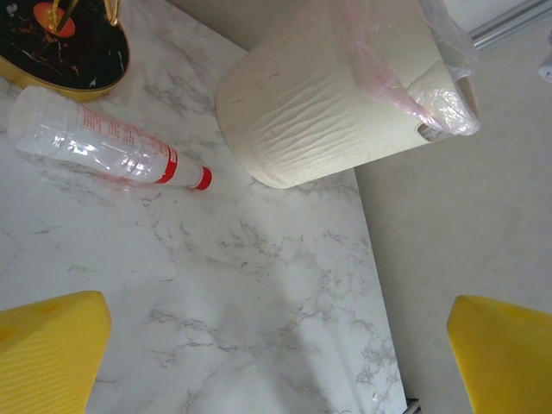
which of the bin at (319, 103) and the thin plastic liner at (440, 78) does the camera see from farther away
the bin
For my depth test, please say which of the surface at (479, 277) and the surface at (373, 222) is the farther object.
It's the surface at (373, 222).
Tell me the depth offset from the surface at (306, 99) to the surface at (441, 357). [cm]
It's 31.2 cm deeper.
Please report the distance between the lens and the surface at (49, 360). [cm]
Estimated at 7.1 cm.
